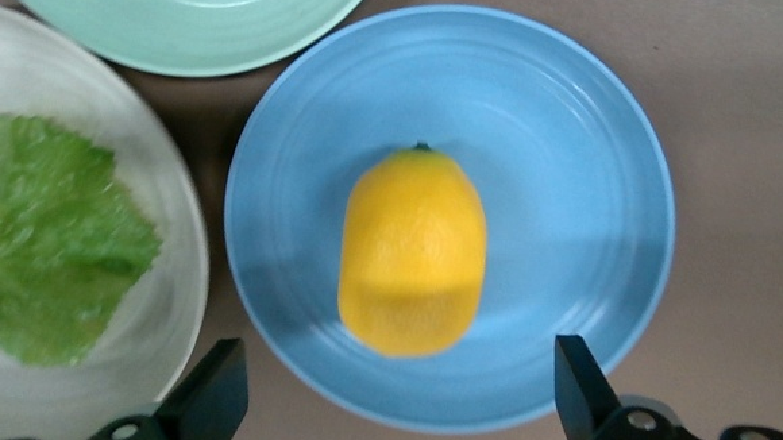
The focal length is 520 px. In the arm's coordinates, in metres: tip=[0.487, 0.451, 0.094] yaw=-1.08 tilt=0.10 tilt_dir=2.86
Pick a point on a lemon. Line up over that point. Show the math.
Lemon: pixel (412, 269)
Spot straight below the gripper: (410, 304)
Offset right in the image ≈ 0.001 m
Offset up in the image ≈ 0.013 m
Image right, in the arm's axes = (cos(yaw), sin(yaw)) = (cos(-1.08), sin(-1.08)) = (0.471, -0.882)
Image up, in the arm's axes = (-sin(yaw), cos(yaw)) = (0.882, 0.471)
Move = offset right · image right + offset up · image up = 0.001 · (0.471, -0.882) + 0.013 · (0.882, 0.471) = (0.012, 0.005) m
New position = tip + move = (0.487, 0.451) + (0.012, 0.005) = (0.499, 0.456) m
Distance to move = √(0.012² + 0.005²) = 0.013 m
Lined up before the move (within 0.02 m)? 0.013 < 0.02, so yes
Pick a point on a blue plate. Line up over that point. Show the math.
Blue plate: pixel (556, 146)
Spot straight below the gripper: (410, 304)
Offset right in the image ≈ 0.061 m
Offset up in the image ≈ 0.049 m
Image right, in the arm's axes = (cos(yaw), sin(yaw)) = (cos(-1.08), sin(-1.08)) = (0.471, -0.882)
Image up, in the arm's axes = (-sin(yaw), cos(yaw)) = (0.882, 0.471)
Move = offset right · image right + offset up · image up = 0.061 · (0.471, -0.882) + 0.049 · (0.882, 0.471) = (0.072, -0.031) m
New position = tip + move = (0.487, 0.451) + (0.072, -0.031) = (0.559, 0.420) m
Distance to move = √(0.072² + (-0.031)²) = 0.078 m
Lined up before the move (within 0.02 m)? 0.078 ≥ 0.02, so no
